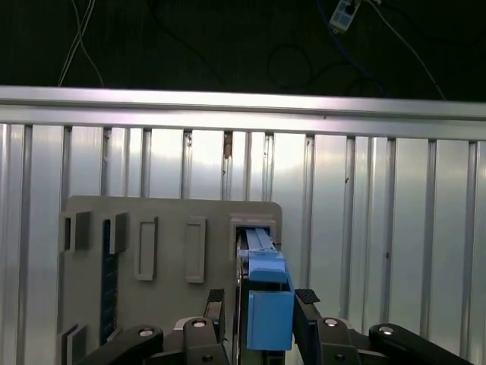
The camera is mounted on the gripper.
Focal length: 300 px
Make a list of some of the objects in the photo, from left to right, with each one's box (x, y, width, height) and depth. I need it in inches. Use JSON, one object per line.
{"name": "gray plastic panel", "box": [57, 196, 225, 168], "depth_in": 11.3}
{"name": "white power strip", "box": [330, 0, 31, 33], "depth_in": 43.8}

